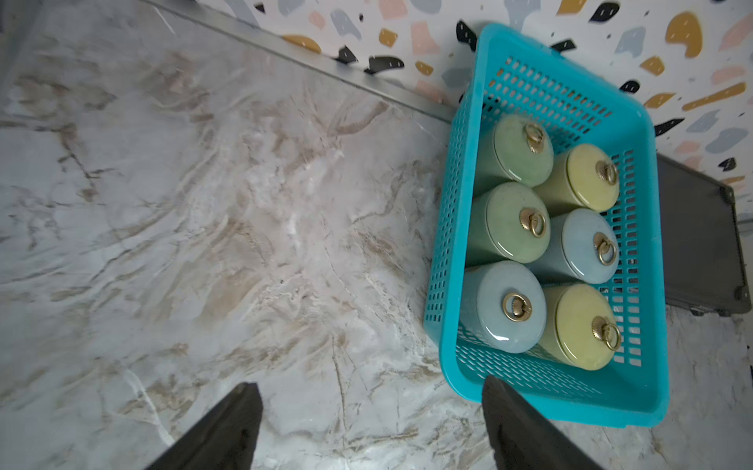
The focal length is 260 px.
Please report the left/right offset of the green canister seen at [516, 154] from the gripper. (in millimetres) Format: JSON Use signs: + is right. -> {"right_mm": 150}
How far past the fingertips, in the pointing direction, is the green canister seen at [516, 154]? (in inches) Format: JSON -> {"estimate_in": 8.7}
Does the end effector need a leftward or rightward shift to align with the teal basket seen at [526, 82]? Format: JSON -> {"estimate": "right"}
